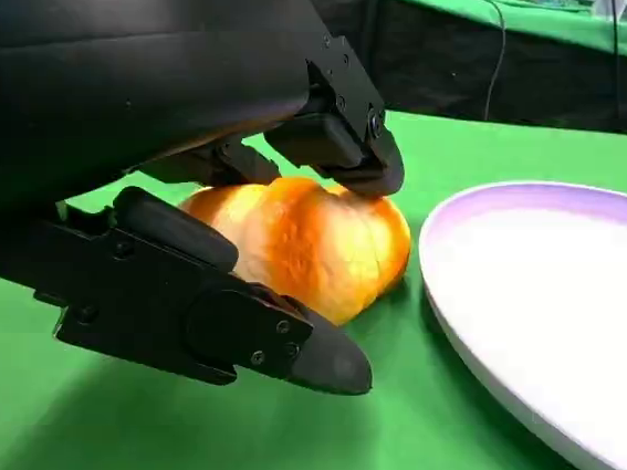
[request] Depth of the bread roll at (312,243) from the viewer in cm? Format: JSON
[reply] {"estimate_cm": 14}
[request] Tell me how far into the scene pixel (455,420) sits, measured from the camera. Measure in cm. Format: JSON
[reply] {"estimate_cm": 14}
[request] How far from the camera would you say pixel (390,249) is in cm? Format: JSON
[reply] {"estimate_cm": 17}
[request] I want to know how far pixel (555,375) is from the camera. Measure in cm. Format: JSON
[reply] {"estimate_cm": 16}
